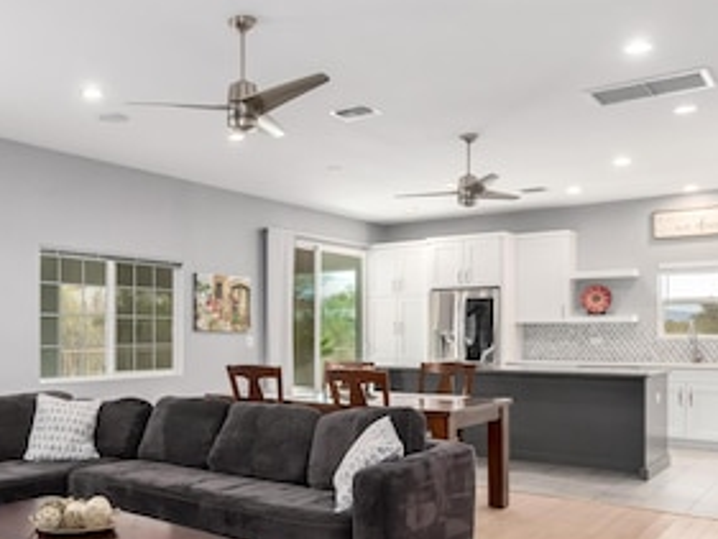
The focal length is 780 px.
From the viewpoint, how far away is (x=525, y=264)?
32.9ft

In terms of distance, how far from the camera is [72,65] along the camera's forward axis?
14.6 feet

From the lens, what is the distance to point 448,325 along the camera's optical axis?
400 inches

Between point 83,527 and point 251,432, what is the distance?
58.6 inches

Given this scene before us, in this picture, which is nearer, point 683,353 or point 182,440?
point 182,440

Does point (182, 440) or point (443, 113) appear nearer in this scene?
point (182, 440)

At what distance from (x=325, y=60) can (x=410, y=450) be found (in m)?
2.27

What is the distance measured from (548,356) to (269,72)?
6.44 m

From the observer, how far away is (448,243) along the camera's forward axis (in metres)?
10.3

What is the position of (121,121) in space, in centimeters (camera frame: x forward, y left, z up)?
(564, 177, 110)

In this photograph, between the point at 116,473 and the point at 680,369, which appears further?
the point at 680,369

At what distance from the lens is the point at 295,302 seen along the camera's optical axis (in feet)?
31.0

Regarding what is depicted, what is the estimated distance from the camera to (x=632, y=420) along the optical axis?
7093 millimetres

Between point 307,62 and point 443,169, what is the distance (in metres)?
3.29

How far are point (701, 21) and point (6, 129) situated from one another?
14.9ft

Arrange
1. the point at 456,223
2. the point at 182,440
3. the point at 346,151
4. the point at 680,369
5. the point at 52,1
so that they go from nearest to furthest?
1. the point at 52,1
2. the point at 182,440
3. the point at 346,151
4. the point at 680,369
5. the point at 456,223

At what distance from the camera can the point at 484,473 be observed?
7.03 m

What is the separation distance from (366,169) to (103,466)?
13.9 ft

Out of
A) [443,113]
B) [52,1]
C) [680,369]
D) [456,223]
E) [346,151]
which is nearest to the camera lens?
[52,1]

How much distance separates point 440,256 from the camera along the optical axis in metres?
10.3

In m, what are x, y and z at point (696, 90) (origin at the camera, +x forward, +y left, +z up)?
(5.67, -2.09, 1.12)

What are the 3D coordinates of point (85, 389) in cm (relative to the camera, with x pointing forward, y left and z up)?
(661, 246, -108)

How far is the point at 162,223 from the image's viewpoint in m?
7.50
